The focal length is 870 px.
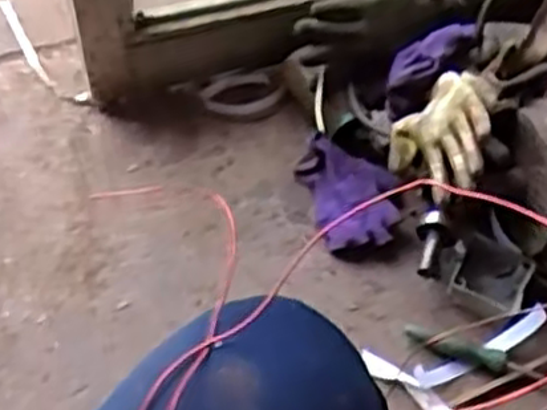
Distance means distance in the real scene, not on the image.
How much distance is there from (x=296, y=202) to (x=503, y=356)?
264mm

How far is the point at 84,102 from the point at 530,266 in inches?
20.56

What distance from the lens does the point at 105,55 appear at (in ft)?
3.10

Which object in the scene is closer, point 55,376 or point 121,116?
point 55,376

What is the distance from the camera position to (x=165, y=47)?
0.95m

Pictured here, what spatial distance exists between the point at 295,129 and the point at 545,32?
0.28m

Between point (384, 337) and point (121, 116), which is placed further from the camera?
point (121, 116)

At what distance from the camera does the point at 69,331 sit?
0.88 meters

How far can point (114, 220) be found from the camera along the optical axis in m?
0.93

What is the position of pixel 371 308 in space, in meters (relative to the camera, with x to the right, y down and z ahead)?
(0.100, 0.106, 0.899)

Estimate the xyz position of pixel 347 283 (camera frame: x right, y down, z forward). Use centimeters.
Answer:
(7.6, 8.1, 90.5)

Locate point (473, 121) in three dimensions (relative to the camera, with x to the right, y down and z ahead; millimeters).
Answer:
(190, -79, 827)

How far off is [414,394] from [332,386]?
50.4cm

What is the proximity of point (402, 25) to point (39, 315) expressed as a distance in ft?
1.60

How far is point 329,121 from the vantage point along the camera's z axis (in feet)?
3.17

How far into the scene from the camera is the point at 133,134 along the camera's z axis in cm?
100.2

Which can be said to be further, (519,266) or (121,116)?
(121,116)

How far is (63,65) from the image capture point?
3.395 ft

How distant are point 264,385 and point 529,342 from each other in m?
0.59

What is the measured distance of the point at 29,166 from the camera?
974 millimetres

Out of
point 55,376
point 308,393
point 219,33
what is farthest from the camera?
point 219,33

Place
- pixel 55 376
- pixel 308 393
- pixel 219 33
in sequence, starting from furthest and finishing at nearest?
1. pixel 219 33
2. pixel 55 376
3. pixel 308 393

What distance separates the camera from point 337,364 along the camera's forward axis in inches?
14.71
